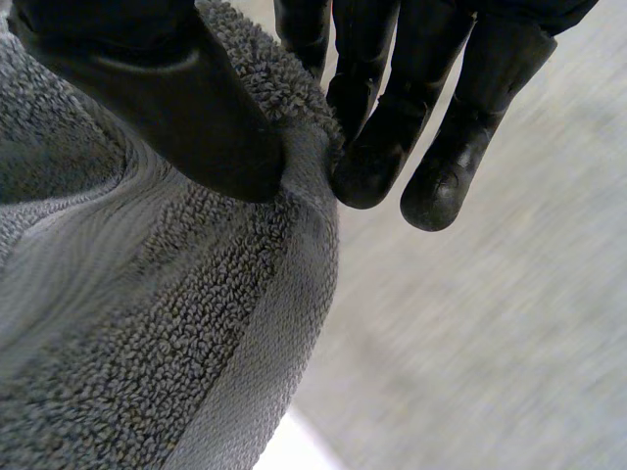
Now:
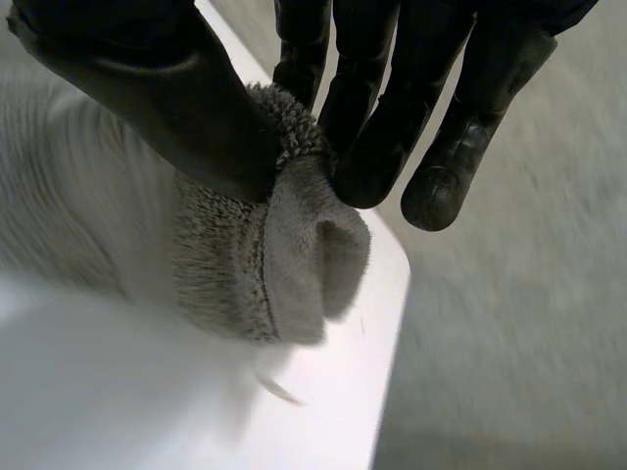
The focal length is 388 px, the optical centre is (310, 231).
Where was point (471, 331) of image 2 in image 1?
out of view
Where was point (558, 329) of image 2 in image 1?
out of view
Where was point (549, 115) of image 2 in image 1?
[581, 443]
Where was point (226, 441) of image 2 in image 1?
out of view
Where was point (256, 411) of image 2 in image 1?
out of view
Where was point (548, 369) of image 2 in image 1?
out of view
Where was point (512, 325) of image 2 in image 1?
out of view
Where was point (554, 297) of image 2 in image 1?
out of view
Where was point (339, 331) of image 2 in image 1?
out of view
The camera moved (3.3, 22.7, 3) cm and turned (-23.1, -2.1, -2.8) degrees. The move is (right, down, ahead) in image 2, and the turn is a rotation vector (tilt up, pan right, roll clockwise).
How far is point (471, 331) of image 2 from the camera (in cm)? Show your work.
Match in image 1: out of view, so can't triangulate
Estimated depth ≈ 64.9 cm
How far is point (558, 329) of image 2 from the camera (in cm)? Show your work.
Match in image 1: out of view, so can't triangulate
Estimated depth ≈ 59.9 cm
